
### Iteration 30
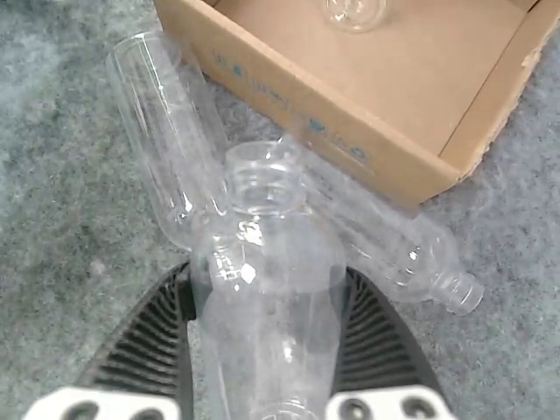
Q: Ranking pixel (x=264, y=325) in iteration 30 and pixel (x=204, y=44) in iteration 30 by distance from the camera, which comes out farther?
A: pixel (x=204, y=44) in iteration 30
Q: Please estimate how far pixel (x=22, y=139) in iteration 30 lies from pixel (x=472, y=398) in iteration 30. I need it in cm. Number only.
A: 25.7

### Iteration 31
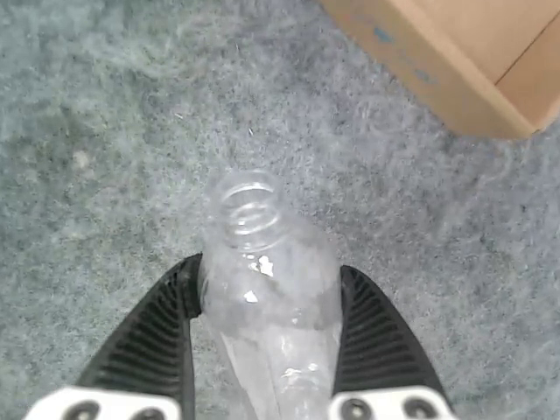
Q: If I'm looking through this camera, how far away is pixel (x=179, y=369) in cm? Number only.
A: 8.9

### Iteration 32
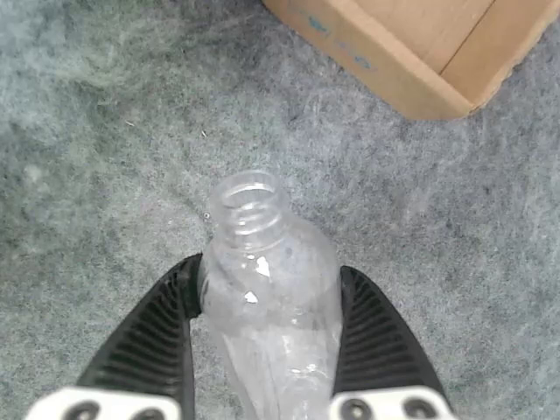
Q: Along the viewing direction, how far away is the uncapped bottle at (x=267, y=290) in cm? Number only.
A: 11.9
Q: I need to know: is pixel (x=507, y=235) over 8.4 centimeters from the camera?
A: yes

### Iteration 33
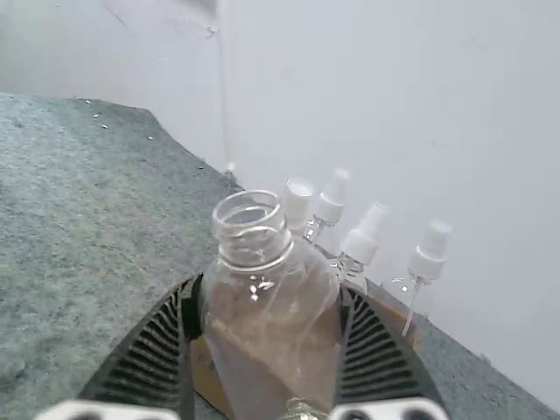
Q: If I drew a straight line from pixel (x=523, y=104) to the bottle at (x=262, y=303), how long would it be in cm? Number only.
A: 44.7
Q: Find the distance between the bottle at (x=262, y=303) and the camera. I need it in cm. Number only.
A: 12.0
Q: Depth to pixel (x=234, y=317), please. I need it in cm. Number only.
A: 12.0
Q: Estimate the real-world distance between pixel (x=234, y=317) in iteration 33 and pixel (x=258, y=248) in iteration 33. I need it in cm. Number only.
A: 2.2
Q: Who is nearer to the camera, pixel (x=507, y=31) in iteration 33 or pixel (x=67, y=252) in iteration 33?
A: pixel (x=67, y=252) in iteration 33
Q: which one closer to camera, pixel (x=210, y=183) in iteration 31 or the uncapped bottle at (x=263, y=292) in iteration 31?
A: uncapped bottle at (x=263, y=292) in iteration 31
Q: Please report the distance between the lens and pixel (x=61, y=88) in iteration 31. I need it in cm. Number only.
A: 17.3
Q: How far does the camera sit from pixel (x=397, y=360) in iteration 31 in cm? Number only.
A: 8.9
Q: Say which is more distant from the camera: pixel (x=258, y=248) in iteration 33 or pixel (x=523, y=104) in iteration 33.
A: pixel (x=523, y=104) in iteration 33
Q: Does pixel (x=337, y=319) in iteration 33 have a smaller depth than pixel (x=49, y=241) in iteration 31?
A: yes
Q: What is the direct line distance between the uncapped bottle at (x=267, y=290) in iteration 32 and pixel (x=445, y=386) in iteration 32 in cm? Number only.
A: 15.2
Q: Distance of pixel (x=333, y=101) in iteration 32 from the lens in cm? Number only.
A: 18.2
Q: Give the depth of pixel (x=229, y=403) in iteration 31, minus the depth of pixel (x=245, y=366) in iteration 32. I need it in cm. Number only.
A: 9.0
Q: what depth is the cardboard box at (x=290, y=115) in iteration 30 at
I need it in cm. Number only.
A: 19.0
